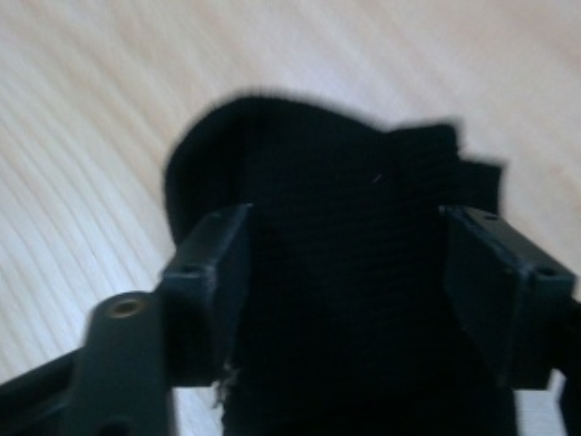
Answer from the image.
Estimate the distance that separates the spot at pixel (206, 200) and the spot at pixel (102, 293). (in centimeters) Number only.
4.6

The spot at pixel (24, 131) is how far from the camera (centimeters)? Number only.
14.8

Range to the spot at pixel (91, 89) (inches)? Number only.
6.0

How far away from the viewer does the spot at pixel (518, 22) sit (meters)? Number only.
0.156

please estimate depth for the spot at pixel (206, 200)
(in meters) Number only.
0.116

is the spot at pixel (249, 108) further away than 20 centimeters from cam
Nope.

